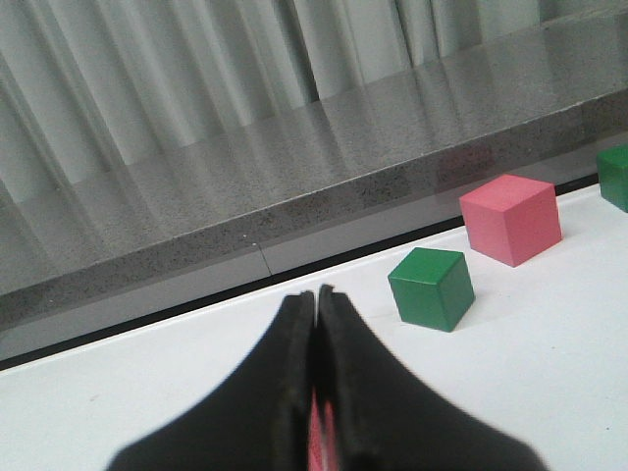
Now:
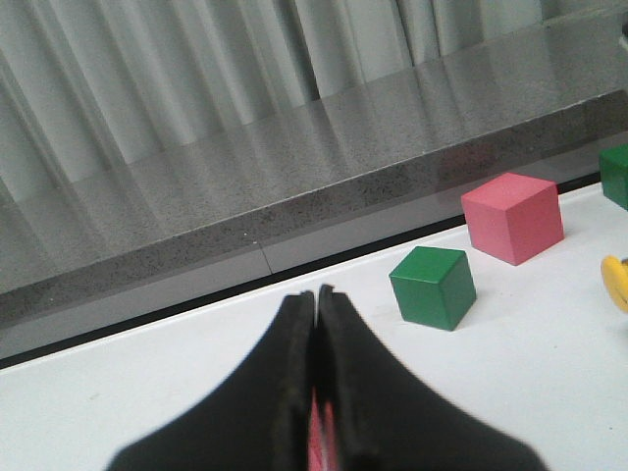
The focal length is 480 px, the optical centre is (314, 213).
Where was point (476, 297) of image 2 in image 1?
[474, 299]
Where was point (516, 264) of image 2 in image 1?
[514, 265]
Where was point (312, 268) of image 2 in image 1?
[311, 269]
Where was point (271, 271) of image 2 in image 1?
[270, 272]
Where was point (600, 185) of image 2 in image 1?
[598, 187]
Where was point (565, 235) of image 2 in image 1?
[563, 237]
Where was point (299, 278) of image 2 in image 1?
[299, 279]
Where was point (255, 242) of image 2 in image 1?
[254, 244]
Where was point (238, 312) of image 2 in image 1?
[238, 313]
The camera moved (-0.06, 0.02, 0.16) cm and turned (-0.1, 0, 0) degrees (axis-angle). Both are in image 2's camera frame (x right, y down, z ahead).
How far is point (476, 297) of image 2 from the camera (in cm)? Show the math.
In image 1: (474, 299)
Lens distortion: small
With the camera's turn undone = (474, 299) rotated by (0.1, 0, 0) degrees = (474, 298)
Parallax in x = 474 − 476 = -2 px, too small to triangulate
Depth ≈ 42.7 cm
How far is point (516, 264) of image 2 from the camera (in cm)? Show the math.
In image 1: (514, 265)
Lens distortion: small
With the camera's turn undone = (514, 265) rotated by (0.1, 0, 0) degrees = (514, 264)
Parallax in x = 514 − 516 = -2 px, too small to triangulate
Depth ≈ 45.0 cm
